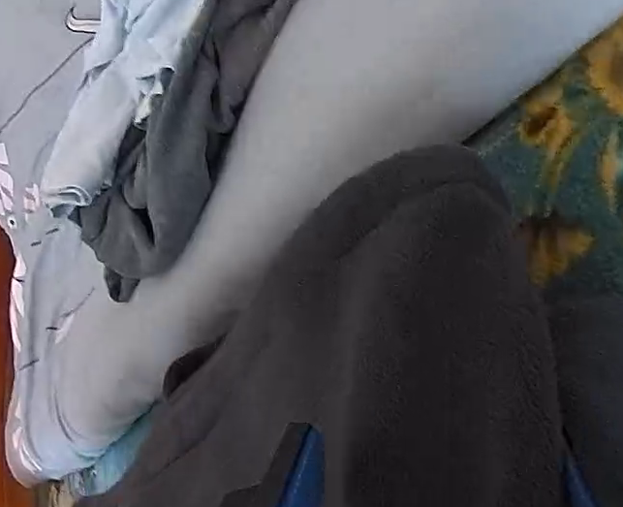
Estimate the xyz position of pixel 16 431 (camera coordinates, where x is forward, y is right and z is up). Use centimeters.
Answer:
(73.5, -42.2, -23.6)

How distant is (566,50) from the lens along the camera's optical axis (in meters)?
0.17

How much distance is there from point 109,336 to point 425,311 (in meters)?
0.36

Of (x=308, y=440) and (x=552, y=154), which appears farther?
(x=552, y=154)

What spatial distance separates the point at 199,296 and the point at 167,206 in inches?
1.99

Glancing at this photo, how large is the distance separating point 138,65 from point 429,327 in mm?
282

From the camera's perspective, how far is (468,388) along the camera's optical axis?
11.8cm

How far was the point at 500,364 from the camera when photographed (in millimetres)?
118

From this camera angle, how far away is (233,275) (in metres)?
0.29

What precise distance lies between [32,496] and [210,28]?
1055mm

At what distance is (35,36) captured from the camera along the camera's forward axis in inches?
31.40

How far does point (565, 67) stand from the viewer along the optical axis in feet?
0.58

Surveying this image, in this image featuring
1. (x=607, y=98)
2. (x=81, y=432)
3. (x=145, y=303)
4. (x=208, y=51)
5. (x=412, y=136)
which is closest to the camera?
(x=607, y=98)

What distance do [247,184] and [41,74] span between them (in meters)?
0.69

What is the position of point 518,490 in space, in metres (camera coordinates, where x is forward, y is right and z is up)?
(0.102, 0.038, -0.045)

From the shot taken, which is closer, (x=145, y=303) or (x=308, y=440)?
(x=308, y=440)

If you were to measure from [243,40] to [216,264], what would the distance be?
0.11m

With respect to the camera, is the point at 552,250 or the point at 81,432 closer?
the point at 552,250

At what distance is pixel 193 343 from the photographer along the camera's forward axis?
0.35 metres

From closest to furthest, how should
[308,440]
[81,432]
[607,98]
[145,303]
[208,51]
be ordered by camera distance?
[308,440] → [607,98] → [208,51] → [145,303] → [81,432]

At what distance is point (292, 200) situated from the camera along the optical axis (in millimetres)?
249

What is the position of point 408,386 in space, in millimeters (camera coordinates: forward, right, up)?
(123, 20, -28)

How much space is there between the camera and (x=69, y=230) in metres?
0.71
